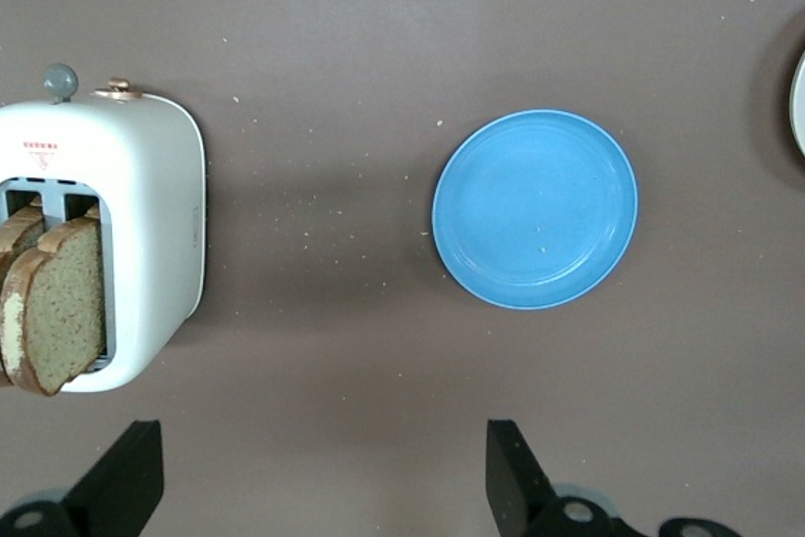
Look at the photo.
How much further along its pointing direction must the tool tip go to reach the level of the bread slice at 51,296? Reply in plain English. -> Approx. 195 millimetres.
do i go right to grab the toaster? -> No.
The blue plate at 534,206, relative to the gripper: left side or right side? Reply in plain English. -> Confirmed: right.
After going 100 millimetres forward, am I still short of the toaster? -> Yes.
Measure the sideways offset of the bread slice at 51,296 from the jaws. Reply in plain English. -> Best guess: 193 millimetres left.
how far is the toaster off the gripper line vertically in the hand cam
Reply in plain English. -> The toaster is 96 millimetres up.
